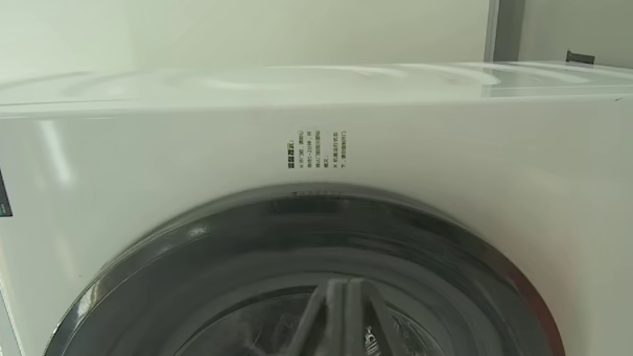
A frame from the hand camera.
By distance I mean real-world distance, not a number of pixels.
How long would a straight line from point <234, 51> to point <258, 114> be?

Measured in 3D, the distance from point <234, 51> to point <258, 114> is 64.3cm.

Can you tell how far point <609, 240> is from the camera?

The range from the camera to point <609, 240> is 45.3cm.

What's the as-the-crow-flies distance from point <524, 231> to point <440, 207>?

distance from point <524, 231> to point <440, 207> is roughly 8.5cm

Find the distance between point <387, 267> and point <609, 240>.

The Euclidean distance from point <387, 267> to point <609, 240> measures 21.6cm.

